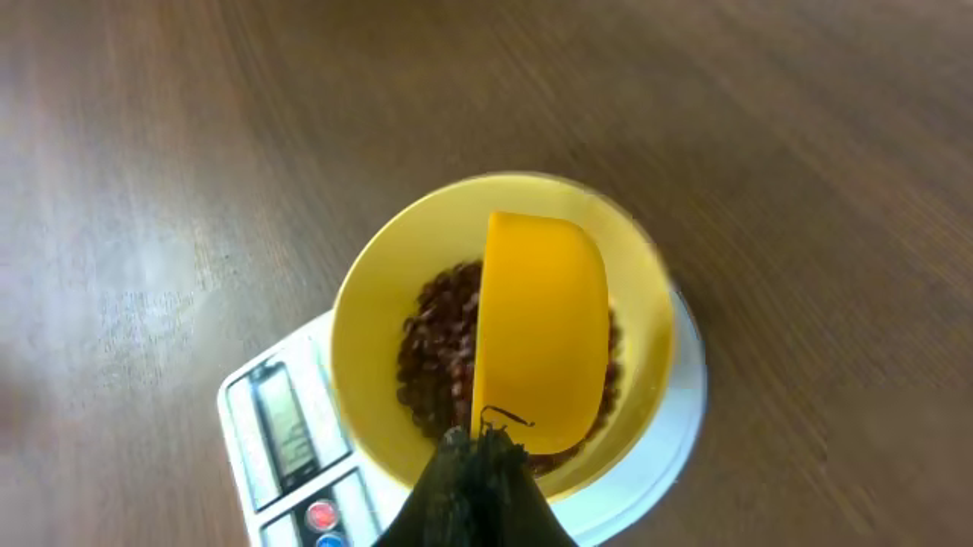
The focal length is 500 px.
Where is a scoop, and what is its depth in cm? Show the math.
Pixel: (541, 324)
Endpoints: (534, 453), (551, 218)
Apparent size = sqrt((551 - 534)^2 + (453 - 218)^2) = 236 px
Real size: about 6.1 cm
Distance = focal length * real size / apparent size = 500 * 6.1 / 236 = 12.9 cm
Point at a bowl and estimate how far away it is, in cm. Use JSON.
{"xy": [434, 236], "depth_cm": 20.7}
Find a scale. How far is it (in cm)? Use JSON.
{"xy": [323, 500], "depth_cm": 21.8}
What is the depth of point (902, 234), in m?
0.24
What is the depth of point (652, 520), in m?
0.21
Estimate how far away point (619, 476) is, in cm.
18.3
